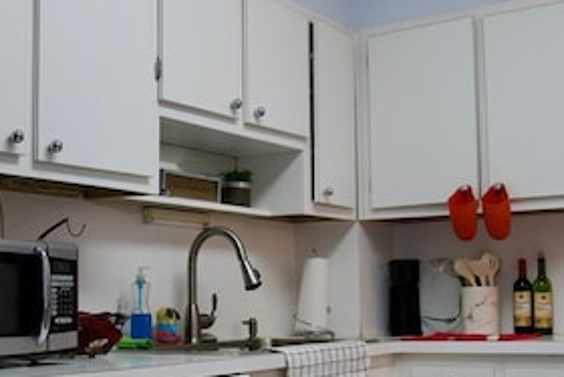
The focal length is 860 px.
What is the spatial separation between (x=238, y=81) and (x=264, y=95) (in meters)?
0.15

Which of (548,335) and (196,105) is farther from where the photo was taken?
(548,335)

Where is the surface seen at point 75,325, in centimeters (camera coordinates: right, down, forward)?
(-53, 35, 220)

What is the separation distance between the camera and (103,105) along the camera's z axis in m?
2.40

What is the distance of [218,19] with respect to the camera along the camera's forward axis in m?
2.86

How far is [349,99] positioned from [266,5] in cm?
61

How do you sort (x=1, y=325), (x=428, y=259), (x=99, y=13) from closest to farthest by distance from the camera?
(x=1, y=325) < (x=99, y=13) < (x=428, y=259)

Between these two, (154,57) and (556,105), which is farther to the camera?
(556,105)

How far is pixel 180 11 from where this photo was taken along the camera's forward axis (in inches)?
107

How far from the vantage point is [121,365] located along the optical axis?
2048 millimetres

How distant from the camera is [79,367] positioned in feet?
6.55

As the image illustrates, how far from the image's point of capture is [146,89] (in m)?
2.54

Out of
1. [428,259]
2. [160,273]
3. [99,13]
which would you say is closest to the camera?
[99,13]

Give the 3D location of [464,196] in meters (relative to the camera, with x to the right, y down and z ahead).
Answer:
(0.69, 0.03, 3.24)

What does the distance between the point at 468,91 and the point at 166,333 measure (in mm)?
1480

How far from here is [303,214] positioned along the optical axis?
10.8 ft

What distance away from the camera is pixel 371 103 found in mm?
3549

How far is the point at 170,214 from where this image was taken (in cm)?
296

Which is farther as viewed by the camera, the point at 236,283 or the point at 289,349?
the point at 236,283

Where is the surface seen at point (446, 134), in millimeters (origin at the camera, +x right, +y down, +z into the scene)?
(636, -207, 3363)

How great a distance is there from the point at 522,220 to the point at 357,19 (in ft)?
3.83

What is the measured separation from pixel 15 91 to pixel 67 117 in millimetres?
164

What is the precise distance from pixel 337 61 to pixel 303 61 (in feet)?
0.85
